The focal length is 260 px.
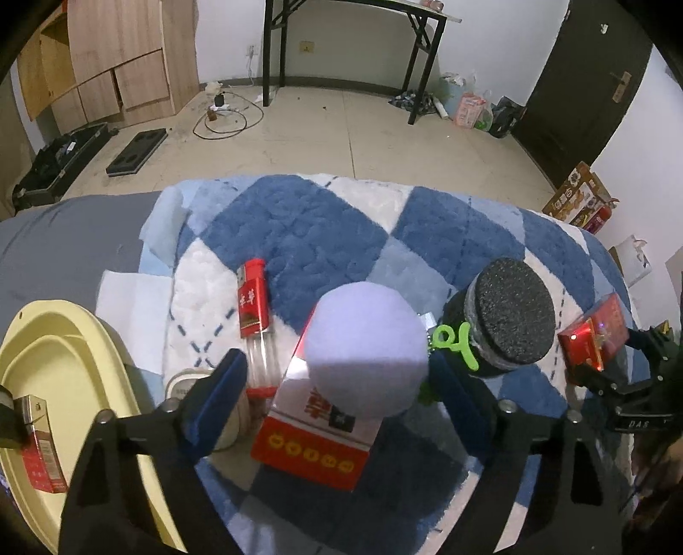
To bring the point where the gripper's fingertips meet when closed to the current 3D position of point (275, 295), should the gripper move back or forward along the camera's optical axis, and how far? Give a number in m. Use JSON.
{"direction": "forward", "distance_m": 0.034}

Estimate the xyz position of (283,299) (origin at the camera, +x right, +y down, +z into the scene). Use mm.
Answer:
(-36, 8, 164)

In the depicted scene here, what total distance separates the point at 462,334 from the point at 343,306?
0.06 m

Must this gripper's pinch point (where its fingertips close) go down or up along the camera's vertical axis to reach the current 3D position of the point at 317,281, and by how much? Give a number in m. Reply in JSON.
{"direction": "up", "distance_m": 0.037}

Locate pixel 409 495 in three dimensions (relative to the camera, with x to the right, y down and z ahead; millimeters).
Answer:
(42, 127, 122)

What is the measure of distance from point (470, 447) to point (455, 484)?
3.92 inches

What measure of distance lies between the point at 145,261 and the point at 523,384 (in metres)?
0.30

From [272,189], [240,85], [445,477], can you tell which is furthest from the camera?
[240,85]

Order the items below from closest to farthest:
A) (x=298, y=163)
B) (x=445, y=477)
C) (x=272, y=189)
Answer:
1. (x=445, y=477)
2. (x=272, y=189)
3. (x=298, y=163)

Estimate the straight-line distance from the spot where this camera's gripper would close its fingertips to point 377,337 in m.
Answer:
0.03

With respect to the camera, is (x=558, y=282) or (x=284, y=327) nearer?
(x=284, y=327)

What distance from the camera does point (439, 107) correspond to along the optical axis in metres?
1.35

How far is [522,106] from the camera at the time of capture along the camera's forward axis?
4.244 ft

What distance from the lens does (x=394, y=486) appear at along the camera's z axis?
0.12 meters

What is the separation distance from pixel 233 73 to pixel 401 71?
107.0cm

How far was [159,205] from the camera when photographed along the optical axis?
0.15m

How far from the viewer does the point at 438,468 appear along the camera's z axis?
0.429ft

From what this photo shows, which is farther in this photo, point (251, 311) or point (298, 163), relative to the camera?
point (298, 163)

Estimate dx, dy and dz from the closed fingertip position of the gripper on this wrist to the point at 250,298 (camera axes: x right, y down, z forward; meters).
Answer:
(-0.052, -0.028, 0.018)

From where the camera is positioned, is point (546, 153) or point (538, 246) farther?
point (546, 153)

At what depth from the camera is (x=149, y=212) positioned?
18.4 centimetres

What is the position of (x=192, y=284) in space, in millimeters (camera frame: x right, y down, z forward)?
(-100, -1, 160)

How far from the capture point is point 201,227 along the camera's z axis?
0.18 m

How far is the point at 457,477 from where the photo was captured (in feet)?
0.42

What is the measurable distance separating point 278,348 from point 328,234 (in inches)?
3.44

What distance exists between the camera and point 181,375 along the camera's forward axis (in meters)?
0.11

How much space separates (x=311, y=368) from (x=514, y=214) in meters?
0.27
